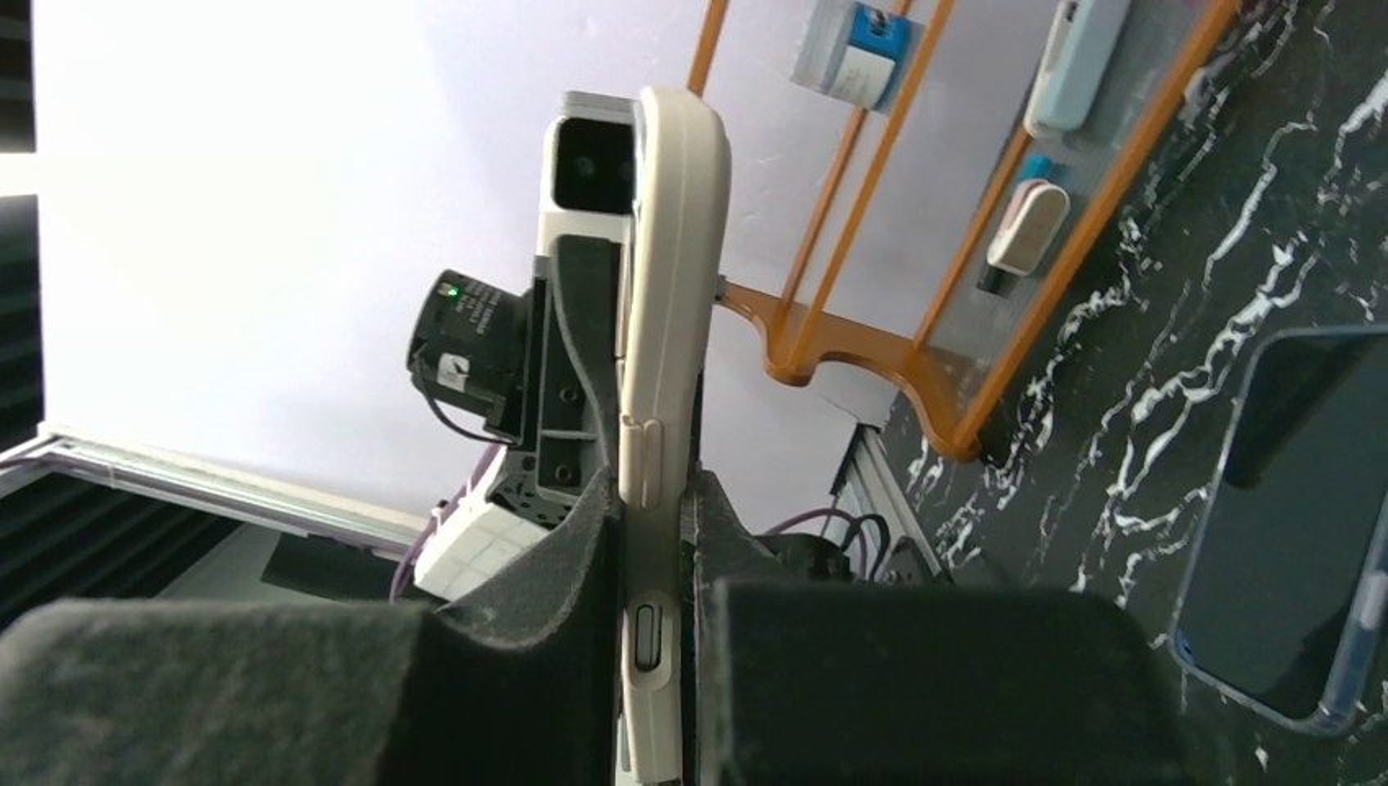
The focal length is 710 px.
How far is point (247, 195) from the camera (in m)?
0.741
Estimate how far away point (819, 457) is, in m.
0.849
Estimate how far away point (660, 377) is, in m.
0.113
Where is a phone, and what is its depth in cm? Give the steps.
Pixel: (1279, 606)
Edges: (1255, 709), (1355, 327)
Span in the image = sqrt((1355 - 1255)^2 + (709 - 327)^2) = 395 px
Physical span: about 15.0 cm
Depth = focal length * physical span / span in the image = 710 * 15.0 / 395 = 27.0 cm
